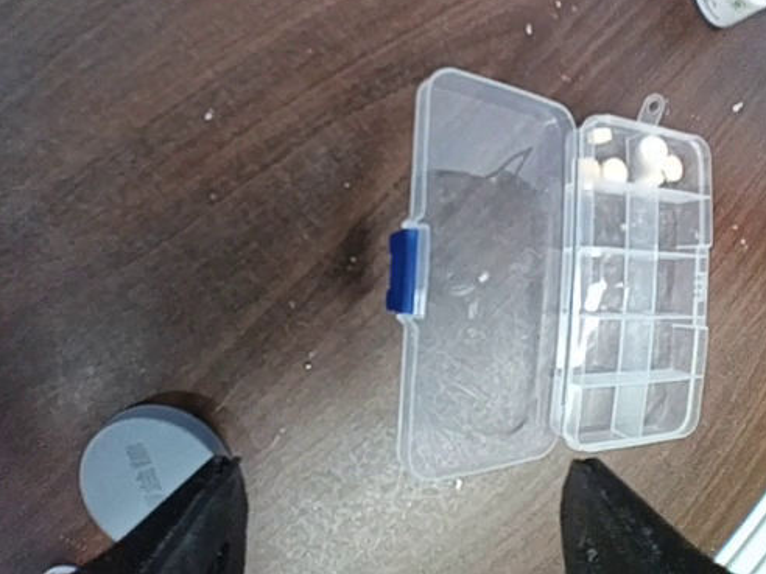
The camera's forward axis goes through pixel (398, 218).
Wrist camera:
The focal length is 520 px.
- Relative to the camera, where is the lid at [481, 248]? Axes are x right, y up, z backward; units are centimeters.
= [3.0, -1.1, -18.9]
